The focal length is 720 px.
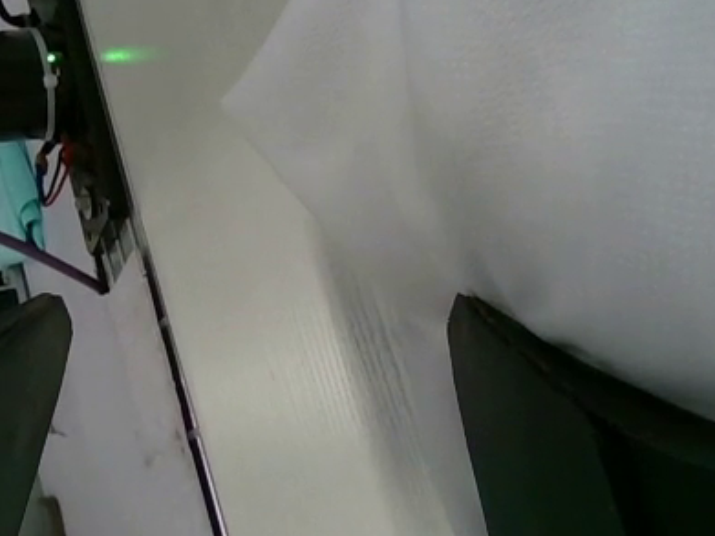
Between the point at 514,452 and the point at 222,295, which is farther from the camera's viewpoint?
the point at 222,295

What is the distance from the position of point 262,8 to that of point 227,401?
0.505ft

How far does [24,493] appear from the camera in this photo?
12.2cm

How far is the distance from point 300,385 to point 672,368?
0.13 m

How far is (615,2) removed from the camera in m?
0.11

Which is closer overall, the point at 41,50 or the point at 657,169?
the point at 657,169

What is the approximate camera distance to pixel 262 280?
0.24 metres

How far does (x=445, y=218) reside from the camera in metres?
0.15

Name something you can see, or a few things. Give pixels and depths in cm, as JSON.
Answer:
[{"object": "white t-shirt", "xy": [618, 53], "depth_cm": 11.5}]

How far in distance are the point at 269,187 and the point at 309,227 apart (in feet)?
0.08

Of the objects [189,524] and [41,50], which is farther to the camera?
[41,50]

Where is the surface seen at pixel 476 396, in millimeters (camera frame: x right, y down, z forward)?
(22, 23, 136)

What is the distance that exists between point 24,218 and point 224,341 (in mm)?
428

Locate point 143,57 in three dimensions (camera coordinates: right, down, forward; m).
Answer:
(-0.094, -0.093, 0.304)

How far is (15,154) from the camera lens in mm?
617

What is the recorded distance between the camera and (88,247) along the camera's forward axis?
412 millimetres

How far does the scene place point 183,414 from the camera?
12.90 inches

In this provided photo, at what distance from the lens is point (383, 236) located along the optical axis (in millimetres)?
159
